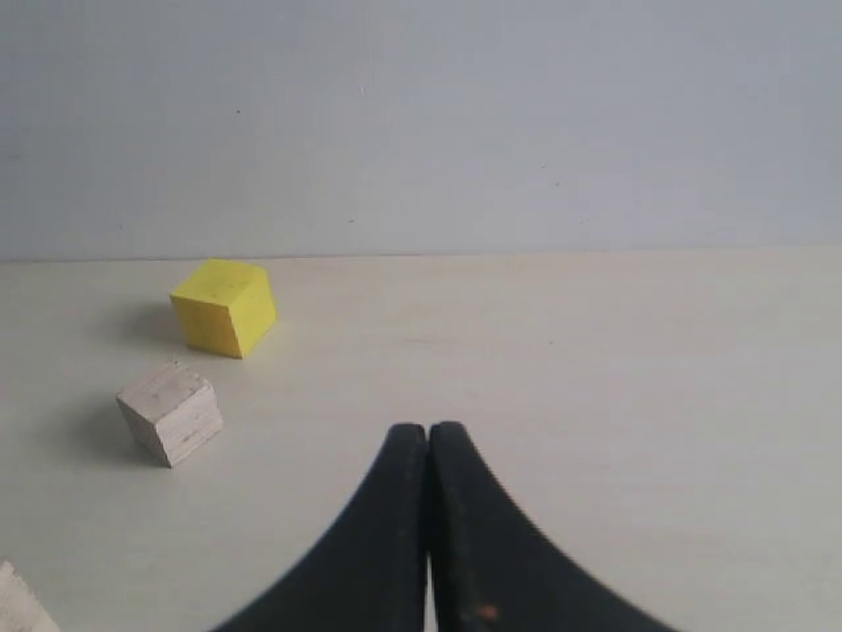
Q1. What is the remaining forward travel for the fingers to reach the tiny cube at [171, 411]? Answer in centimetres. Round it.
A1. around 31 centimeters

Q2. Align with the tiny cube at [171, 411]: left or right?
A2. left

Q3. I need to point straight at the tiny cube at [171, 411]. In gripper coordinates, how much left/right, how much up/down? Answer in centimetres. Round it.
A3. left: 18 centimeters and down: 17 centimeters

